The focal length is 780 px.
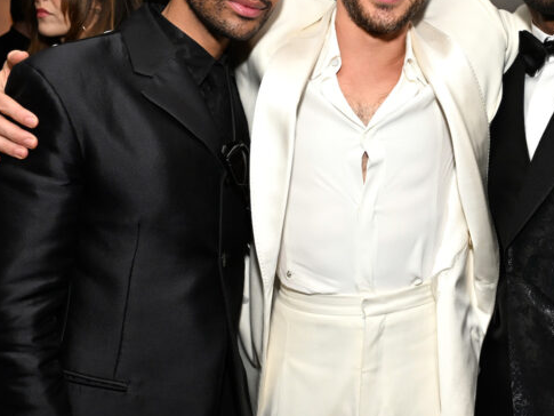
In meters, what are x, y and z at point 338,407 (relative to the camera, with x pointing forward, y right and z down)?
(1.63, 0.13, 0.42)

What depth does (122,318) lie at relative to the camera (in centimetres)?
146

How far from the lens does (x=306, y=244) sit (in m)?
1.64

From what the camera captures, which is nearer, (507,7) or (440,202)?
(440,202)

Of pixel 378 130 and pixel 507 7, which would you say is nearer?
pixel 378 130

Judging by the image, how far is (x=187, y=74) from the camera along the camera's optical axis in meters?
1.52

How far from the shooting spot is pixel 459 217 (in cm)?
163

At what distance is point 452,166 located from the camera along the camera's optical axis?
1643 mm

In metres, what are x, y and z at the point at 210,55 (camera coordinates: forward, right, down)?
(1.61, -0.13, -0.31)

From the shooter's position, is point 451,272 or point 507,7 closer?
point 451,272

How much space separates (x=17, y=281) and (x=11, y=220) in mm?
106

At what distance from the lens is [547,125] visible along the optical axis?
4.69ft

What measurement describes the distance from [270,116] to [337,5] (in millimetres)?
314

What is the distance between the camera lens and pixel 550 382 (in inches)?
57.4

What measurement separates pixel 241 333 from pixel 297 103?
0.53 metres

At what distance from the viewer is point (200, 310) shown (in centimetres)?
151

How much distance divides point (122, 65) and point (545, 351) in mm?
965

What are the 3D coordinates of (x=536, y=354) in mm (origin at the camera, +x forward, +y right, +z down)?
(1477, 505, 288)

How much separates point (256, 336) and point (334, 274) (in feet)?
0.73

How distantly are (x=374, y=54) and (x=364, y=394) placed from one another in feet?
2.34

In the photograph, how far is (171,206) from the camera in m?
1.46
